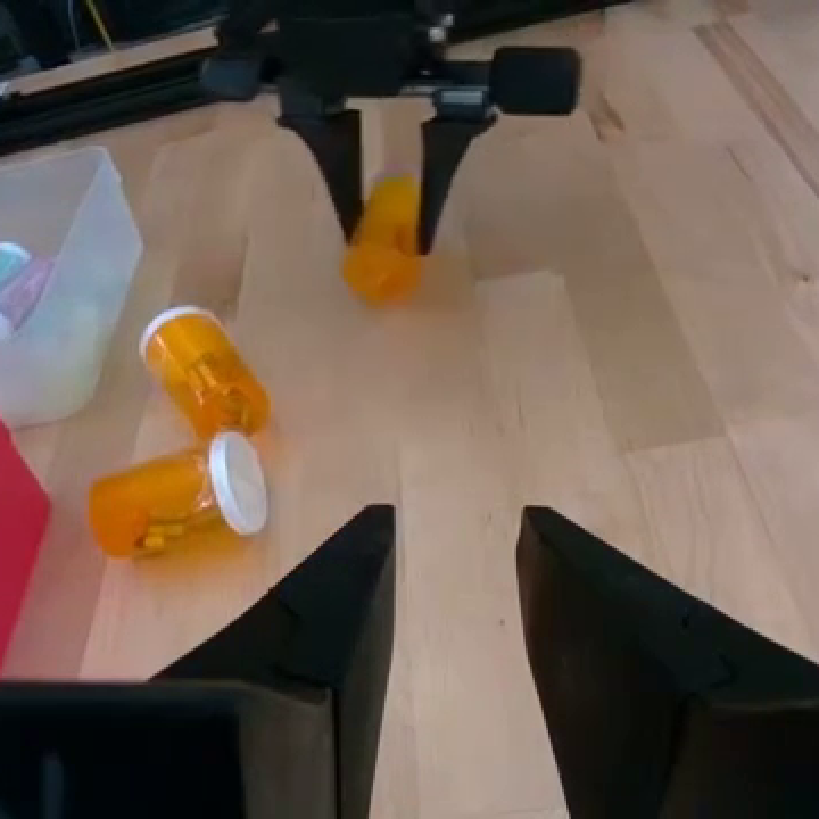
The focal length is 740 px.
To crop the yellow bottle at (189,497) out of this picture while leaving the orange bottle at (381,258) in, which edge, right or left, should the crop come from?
left
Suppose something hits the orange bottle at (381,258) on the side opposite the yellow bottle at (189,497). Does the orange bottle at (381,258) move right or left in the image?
left
